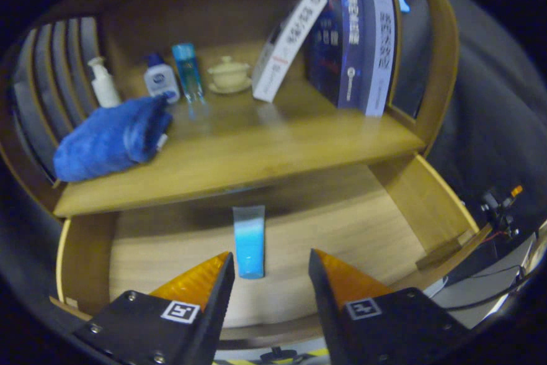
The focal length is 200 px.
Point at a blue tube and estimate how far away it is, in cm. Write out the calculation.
Position in the image: (249, 241)
Edges: (234, 243), (265, 241)
Apparent size = √((265 - 234)² + (243 - 241)²) = 31 px
Actual size ≈ 4.0 cm
Distance = focal length × actual size / apparent size = 200 × 4.0 / 31 = 25.8 cm
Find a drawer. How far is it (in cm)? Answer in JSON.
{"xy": [168, 251], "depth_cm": 25.9}
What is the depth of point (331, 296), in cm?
8.2
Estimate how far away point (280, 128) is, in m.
0.25
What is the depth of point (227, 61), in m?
0.32
